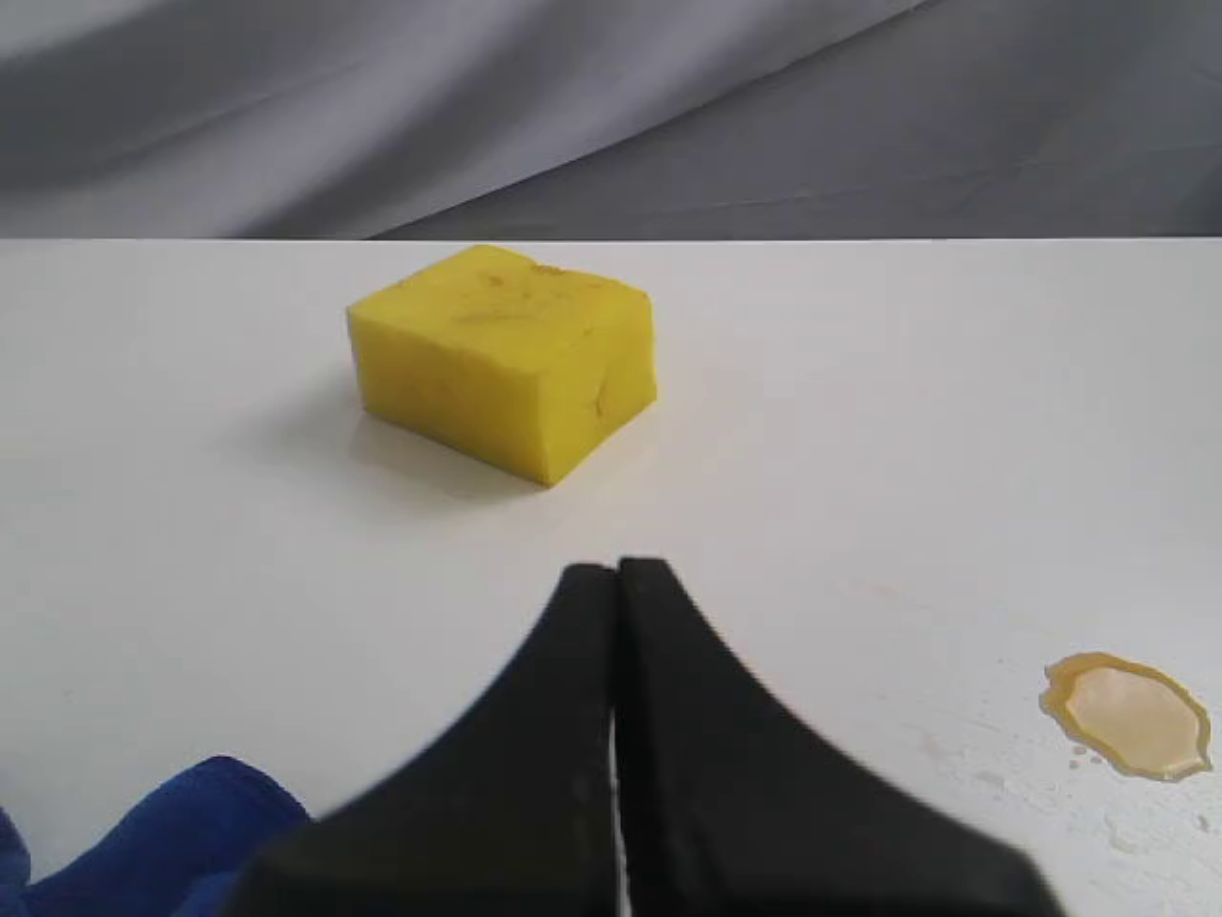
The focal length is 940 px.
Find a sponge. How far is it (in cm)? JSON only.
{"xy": [503, 356], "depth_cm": 42.0}
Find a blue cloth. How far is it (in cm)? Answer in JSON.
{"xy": [172, 841], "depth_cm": 25.2}
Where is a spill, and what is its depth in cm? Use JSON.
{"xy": [1131, 715], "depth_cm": 32.4}
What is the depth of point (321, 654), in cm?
35.7
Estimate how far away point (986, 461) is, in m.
0.449
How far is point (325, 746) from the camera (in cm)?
32.3
